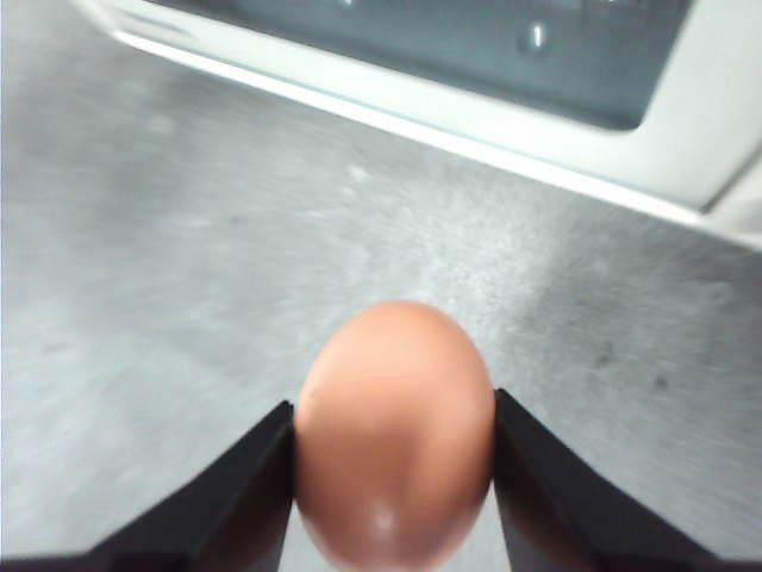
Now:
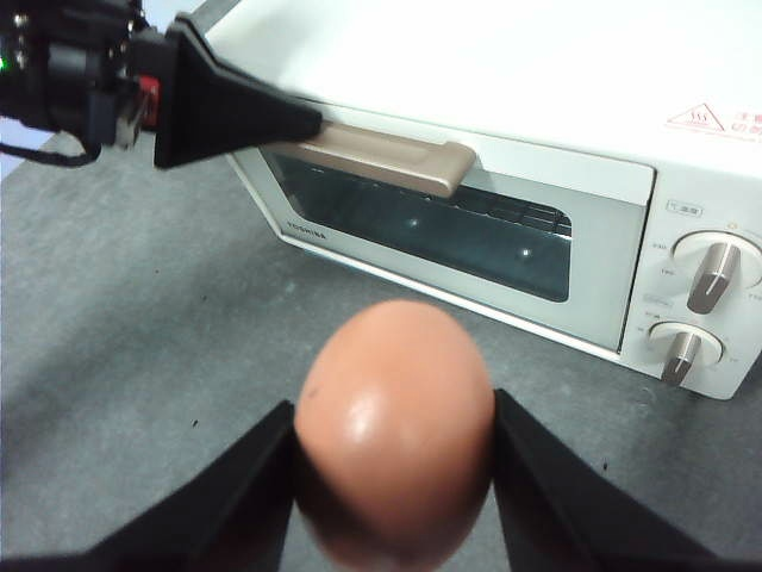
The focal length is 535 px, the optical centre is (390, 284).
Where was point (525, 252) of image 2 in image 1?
[537, 34]
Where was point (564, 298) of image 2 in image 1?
[635, 123]
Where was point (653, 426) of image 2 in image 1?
[736, 316]
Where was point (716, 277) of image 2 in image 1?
out of view
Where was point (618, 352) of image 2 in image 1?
[705, 210]
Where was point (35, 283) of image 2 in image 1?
out of view
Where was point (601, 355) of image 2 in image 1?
[669, 215]
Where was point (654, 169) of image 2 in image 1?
out of view
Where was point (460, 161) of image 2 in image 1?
out of view
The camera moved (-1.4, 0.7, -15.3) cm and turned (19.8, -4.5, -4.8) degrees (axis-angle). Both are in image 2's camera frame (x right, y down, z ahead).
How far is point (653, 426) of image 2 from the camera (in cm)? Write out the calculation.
In image 1: (736, 316)
Lens distortion: small
Without the rotation = (736, 316) rotated by (-19.8, 4.5, 4.8) degrees = (826, 559)
Shift in x = 826 - 653 = 173 px
Pixels from centre = 826 - 390 = 436 px
Depth = (focal length · move right - pixels from centre · move ahead) / shift = (535 · (-1.4) - 436 · (-15.3)) / 173 = (-749 - (-6670.8)) / 173 = 5921.8 / 173 = 34.2 cm
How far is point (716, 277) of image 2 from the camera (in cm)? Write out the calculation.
In image 1: out of view, so can't triangulate
Estimated depth ≈ 21.7 cm
